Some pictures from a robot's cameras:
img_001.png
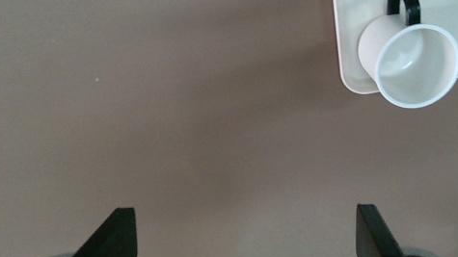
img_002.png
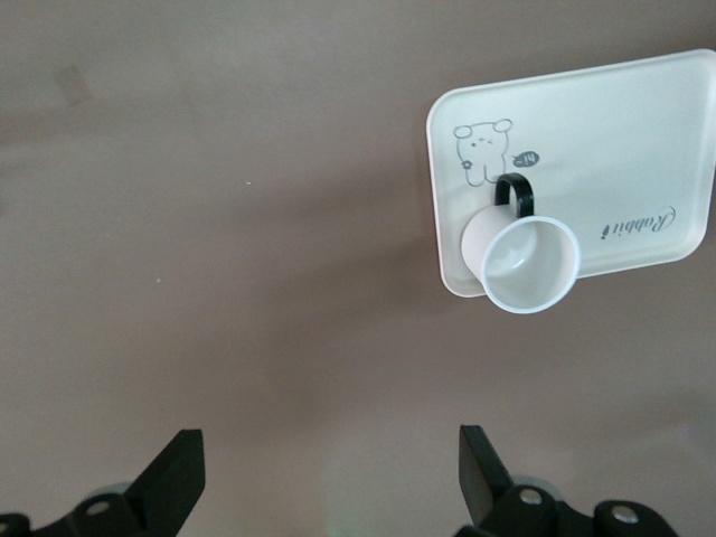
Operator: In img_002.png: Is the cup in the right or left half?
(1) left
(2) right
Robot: (2)
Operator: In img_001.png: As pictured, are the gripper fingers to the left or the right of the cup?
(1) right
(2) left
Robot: (2)
